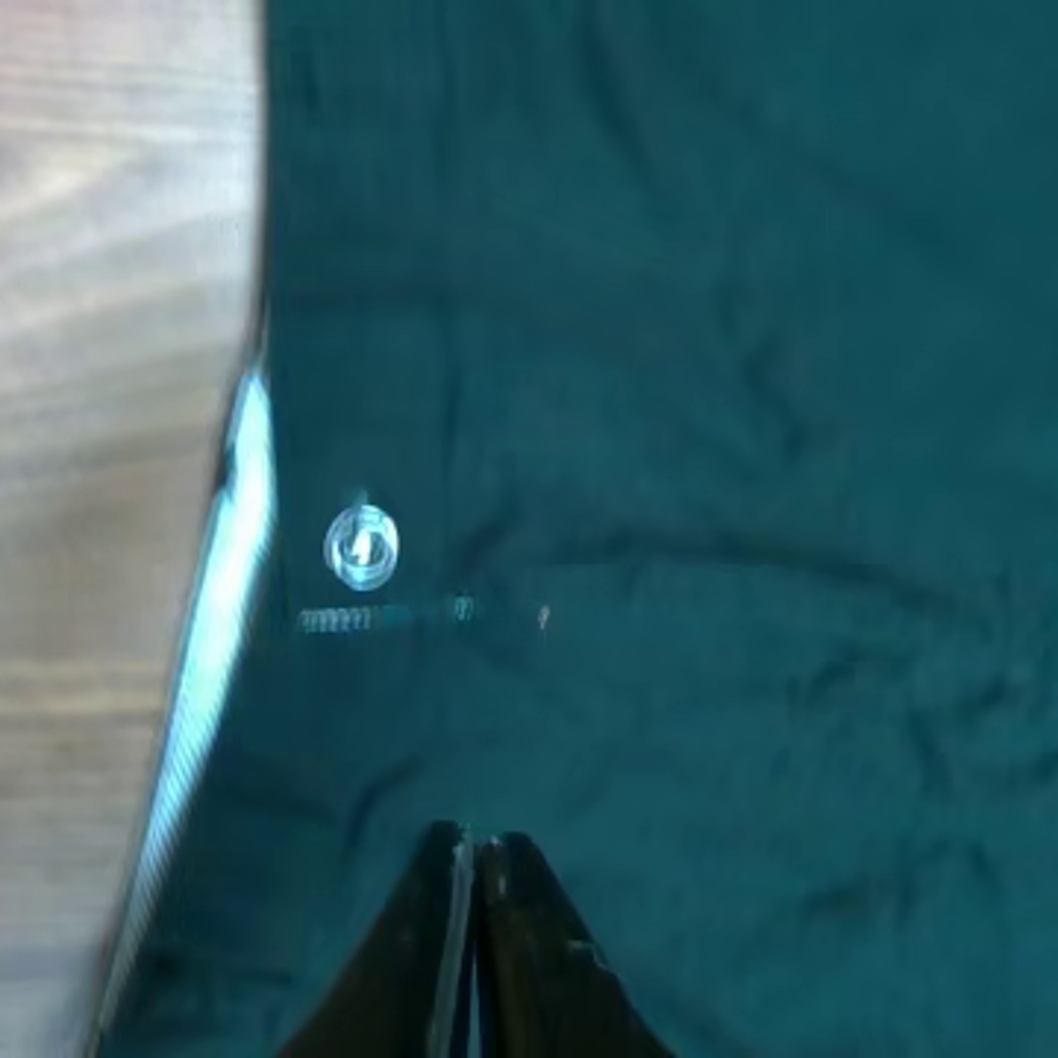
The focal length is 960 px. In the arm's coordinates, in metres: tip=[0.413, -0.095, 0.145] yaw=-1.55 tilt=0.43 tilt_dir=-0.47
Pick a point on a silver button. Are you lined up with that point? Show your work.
Silver button: pixel (365, 539)
Going straight down, the gripper lands at: (357, 618)
Offset right in the picture ≈ 0.002 m
Offset up in the picture ≈ 0.020 m
Picture right, in the arm's axes = (cos(yaw), sin(yaw)) = (cos(-1.55), sin(-1.55)) = (0.021, -1.000)
Picture up, in the arm's axes = (-sin(yaw), cos(yaw)) = (1.000, 0.021)
Move = offset right × picture right + offset up × picture up = 0.002 × (0.021, -1.000) + 0.020 × (1.000, 0.021) = (0.020, -0.002) m
Target = tip + move = (0.413, -0.095) + (0.020, -0.002) = (0.433, -0.097) m
Distance to move = √(0.020² + (-0.002)²) = 0.02010 m
Lined up (within 0.02 m)? 0.02010 ≥ 0.02, so no
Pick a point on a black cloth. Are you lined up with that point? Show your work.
Black cloth: pixel (847, 324)
Going straight down, the gripper lands at: (357, 618)
Offset right in the picture ≈ 0.134 m
Offset up in the picture ≈ 0.077 m
Picture right, in the arm's axes = (cos(yaw), sin(yaw)) = (cos(-1.55), sin(-1.55)) = (0.021, -1.000)
Picture up, in the arm's axes = (-sin(yaw), cos(yaw)) = (1.000, 0.021)
Move = offset right × picture right + offset up × picture up = 0.134 × (0.021, -1.000) + 0.077 × (1.000, 0.021) = (0.080, -0.132) m
Target = tip + move = (0.413, -0.095) + (0.080, -0.132) = (0.493, -0.227) m
Distance to move = √(0.080² + (-0.132)²) = 0.154 m
Lined up (within 0.02 m)? 0.154 ≥ 0.02, so no
